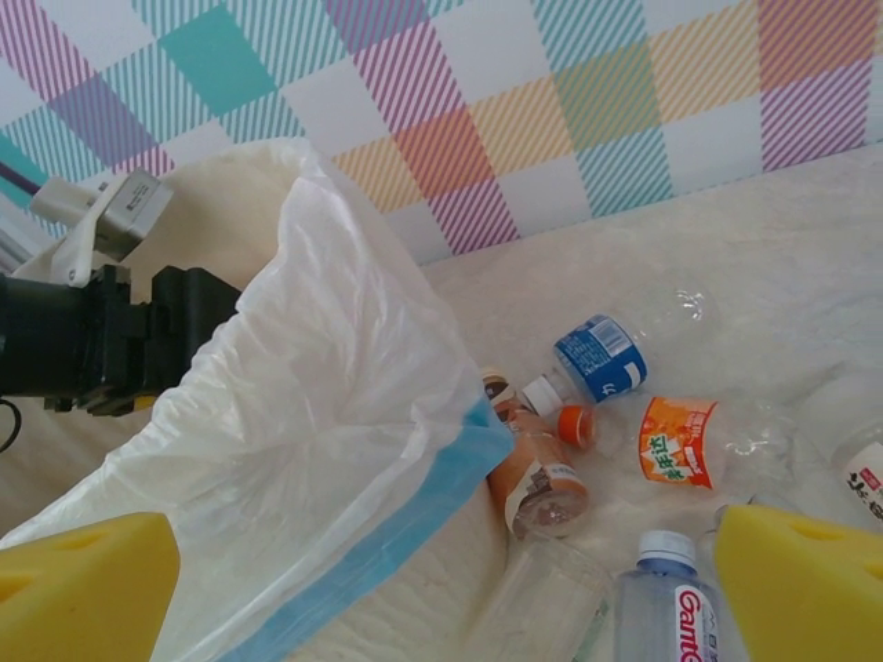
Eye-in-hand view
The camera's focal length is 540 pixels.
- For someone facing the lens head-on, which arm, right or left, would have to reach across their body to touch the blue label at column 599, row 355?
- right
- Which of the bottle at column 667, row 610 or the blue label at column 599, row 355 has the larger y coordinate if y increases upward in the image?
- the blue label
